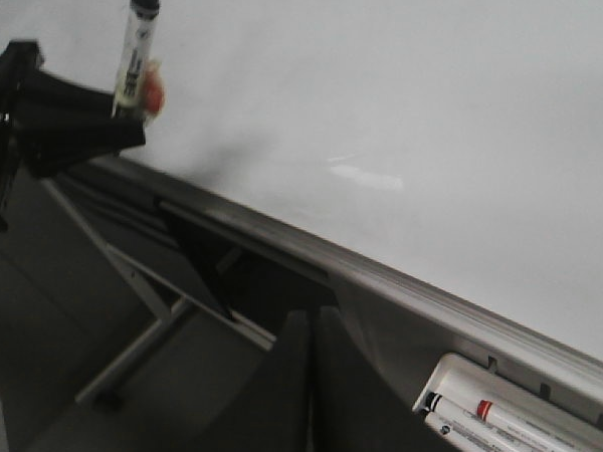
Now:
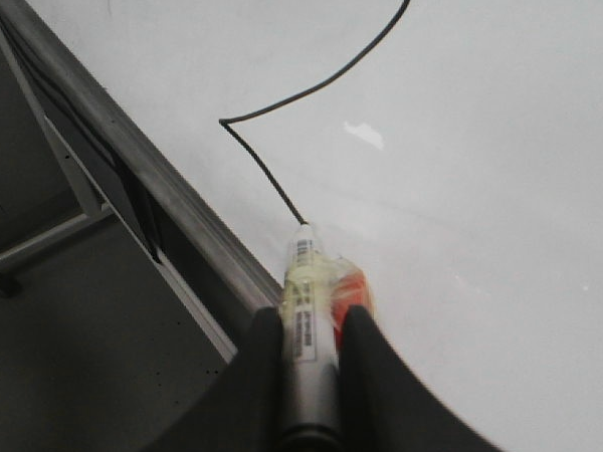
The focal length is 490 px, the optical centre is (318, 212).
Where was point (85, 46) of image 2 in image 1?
[144, 154]
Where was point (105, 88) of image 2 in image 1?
[165, 175]
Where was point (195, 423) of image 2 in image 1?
on the gripper
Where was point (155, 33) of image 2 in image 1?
[187, 127]
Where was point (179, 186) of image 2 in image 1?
[232, 214]
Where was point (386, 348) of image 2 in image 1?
on the gripper
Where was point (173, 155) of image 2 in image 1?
[222, 196]
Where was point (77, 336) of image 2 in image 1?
[184, 430]
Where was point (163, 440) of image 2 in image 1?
on the gripper
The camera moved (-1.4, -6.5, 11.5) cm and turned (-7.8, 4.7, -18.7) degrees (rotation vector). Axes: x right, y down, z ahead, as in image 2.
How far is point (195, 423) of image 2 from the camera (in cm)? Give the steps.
Same point in image 1: it moves with the camera, so can't triangulate
Estimated depth ≈ 7.0 cm
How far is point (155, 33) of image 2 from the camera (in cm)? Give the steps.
Same point in image 1: (187, 127)
Lens distortion: small
Corrected for the turn = (187, 127) rotated by (7.8, -4.7, 18.7) degrees = (185, 7)
Shift in x = 185 - 155 = 30 px
Pixels from centre = 185 - 318 = -133 px
Depth = (focal length · move right - pixels from centre · move ahead) / shift = (490 · (-1.4) - (-133) · 11.5) / 30 = (-686 - (-1529.5)) / 30 = 843.5 / 30 = 28.1 cm
